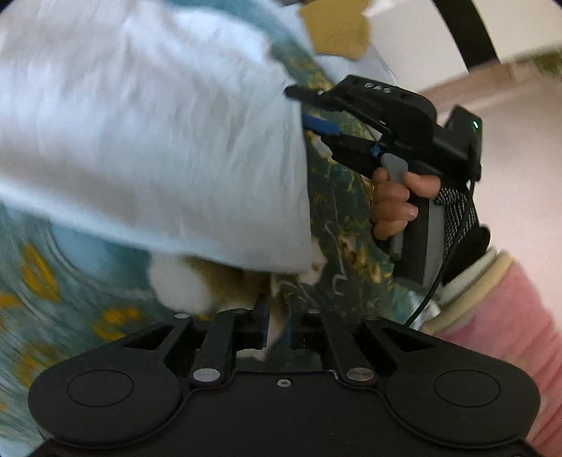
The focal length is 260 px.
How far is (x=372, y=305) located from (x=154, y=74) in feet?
1.02

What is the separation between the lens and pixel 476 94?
235.4cm

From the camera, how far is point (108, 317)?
98 mm

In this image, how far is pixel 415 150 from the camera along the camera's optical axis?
19.6 centimetres

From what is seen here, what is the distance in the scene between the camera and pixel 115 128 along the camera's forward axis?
0.402 ft

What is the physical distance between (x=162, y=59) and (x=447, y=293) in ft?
1.01

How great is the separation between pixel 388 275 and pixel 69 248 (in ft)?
1.18

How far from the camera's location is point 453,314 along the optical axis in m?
0.18

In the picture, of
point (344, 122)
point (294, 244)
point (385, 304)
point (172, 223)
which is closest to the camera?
point (172, 223)

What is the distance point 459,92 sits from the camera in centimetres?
250.8

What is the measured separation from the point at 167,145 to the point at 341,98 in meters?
0.15

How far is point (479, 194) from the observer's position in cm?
213.2

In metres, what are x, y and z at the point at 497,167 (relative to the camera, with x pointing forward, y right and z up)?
(2.030, 2.243, 0.707)

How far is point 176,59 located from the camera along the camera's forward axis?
0.17m

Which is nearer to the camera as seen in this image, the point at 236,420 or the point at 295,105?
the point at 236,420

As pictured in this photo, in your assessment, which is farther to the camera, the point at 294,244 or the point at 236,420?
the point at 294,244

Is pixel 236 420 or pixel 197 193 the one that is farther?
pixel 197 193

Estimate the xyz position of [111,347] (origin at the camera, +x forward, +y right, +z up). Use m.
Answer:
(0.062, -0.053, -0.035)

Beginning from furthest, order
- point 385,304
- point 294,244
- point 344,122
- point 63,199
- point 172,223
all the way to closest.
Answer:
1. point 344,122
2. point 385,304
3. point 294,244
4. point 172,223
5. point 63,199

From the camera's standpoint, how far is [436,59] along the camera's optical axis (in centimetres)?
125.1

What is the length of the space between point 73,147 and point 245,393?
0.14m

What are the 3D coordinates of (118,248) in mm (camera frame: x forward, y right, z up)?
(112, -83, -7)

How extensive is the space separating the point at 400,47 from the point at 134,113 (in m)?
1.82
